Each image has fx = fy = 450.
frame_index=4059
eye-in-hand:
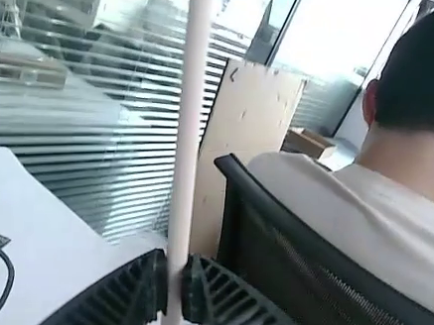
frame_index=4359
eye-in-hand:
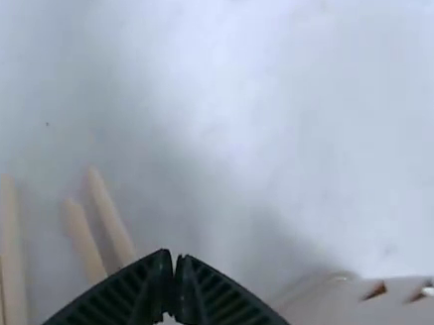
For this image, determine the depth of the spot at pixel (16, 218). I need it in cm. 12.5 centimetres
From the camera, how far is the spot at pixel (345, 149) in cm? 17.9 centimetres
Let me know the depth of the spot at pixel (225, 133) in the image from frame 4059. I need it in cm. 118.5 centimetres
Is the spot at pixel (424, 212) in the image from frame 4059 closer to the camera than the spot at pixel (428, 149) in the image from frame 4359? no
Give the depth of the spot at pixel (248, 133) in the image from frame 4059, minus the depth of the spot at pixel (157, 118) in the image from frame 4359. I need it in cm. 111.4 centimetres
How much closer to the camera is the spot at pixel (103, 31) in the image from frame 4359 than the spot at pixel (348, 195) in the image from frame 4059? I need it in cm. 42.1 centimetres
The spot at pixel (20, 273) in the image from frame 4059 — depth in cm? 47.5 centimetres
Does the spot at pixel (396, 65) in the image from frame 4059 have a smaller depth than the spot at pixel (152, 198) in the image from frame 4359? no
